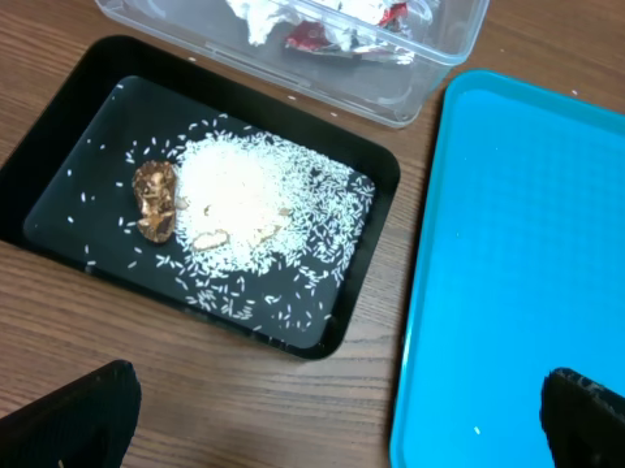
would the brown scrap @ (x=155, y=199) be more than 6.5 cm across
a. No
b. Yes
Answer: a.
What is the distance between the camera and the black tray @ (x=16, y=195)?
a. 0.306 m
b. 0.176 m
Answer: a.
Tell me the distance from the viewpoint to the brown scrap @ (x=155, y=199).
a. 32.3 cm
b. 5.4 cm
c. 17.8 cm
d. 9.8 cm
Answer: a.
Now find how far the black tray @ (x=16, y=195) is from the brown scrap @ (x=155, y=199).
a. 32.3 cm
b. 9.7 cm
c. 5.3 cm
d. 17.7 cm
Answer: b.
